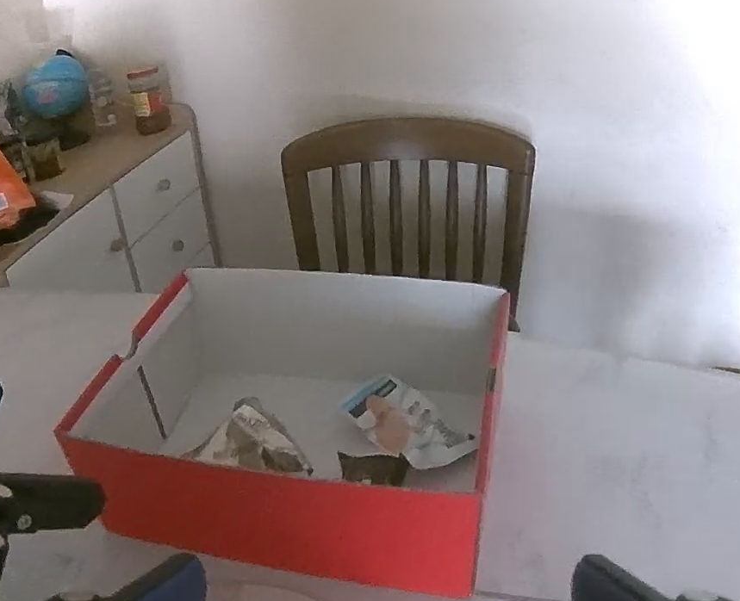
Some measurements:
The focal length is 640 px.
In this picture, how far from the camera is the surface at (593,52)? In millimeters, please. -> 1028mm
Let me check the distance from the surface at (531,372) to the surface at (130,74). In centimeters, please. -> 101.4cm
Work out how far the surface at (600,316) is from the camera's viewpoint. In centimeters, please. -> 130.7cm
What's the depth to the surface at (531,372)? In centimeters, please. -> 57.1cm
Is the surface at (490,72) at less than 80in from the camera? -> Yes
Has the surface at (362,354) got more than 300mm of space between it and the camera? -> Yes
